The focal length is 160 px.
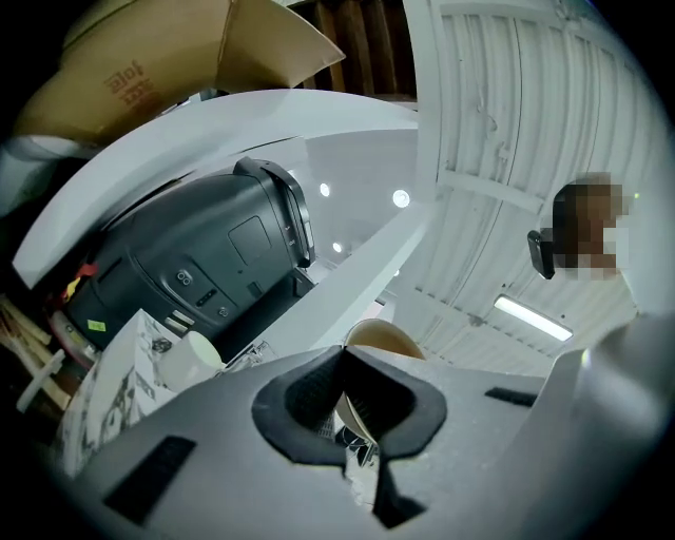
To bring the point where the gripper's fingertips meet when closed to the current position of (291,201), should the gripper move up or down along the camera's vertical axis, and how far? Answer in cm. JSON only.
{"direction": "up", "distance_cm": 29.7}

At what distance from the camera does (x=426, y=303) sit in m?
2.650

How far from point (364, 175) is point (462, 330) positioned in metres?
3.380

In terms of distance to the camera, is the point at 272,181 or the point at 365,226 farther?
the point at 365,226

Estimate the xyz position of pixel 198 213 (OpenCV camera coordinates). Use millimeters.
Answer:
(-414, -160, 364)

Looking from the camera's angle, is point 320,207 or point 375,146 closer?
point 375,146

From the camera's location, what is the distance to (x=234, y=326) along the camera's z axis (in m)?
0.736

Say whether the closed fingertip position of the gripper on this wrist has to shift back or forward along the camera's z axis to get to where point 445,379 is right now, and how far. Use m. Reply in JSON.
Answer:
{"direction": "back", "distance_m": 0.054}

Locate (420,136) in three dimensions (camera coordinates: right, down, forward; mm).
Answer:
(734, -1197, 1107)

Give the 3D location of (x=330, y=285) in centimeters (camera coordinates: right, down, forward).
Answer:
(-4.8, 9.5, 86.2)

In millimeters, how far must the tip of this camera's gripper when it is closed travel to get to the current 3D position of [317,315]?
653

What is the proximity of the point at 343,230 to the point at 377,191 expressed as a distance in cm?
141.2

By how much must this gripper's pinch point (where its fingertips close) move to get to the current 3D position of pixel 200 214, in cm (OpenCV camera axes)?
(-41.7, -21.1, 25.8)

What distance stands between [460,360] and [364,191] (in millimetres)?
4211

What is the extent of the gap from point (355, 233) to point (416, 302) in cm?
202.0

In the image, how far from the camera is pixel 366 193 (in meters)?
2.909

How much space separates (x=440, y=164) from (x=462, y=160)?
294 mm

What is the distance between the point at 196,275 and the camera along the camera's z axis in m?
0.395

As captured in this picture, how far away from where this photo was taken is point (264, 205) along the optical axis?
50.0 cm

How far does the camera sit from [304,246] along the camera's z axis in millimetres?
704

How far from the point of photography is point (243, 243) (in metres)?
0.492

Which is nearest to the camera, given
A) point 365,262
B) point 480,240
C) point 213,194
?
point 213,194

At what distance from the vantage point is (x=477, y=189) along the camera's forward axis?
3.804 feet

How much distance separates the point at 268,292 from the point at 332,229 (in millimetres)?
3447

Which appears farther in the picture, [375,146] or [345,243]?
[345,243]

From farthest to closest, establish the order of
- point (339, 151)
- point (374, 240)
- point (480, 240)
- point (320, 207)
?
point (320, 207), point (339, 151), point (480, 240), point (374, 240)

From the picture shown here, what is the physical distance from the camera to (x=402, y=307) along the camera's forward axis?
10.476 ft
